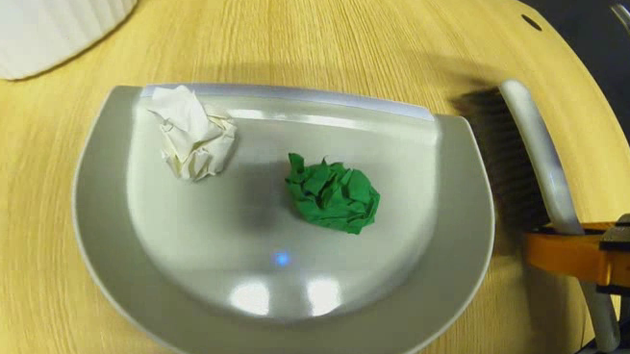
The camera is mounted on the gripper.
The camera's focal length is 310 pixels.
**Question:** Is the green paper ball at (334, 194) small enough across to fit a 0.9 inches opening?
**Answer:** no

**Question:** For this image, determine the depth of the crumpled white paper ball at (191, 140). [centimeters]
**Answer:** The crumpled white paper ball at (191, 140) sits about 14.2 centimeters away.

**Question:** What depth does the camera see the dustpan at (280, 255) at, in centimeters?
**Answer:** Roughly 15.1 centimeters from the viewpoint.

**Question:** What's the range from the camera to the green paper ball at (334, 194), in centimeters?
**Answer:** The depth is 14.8 centimeters.

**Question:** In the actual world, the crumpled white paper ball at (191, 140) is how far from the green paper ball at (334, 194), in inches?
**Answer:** Around 3.0 inches.

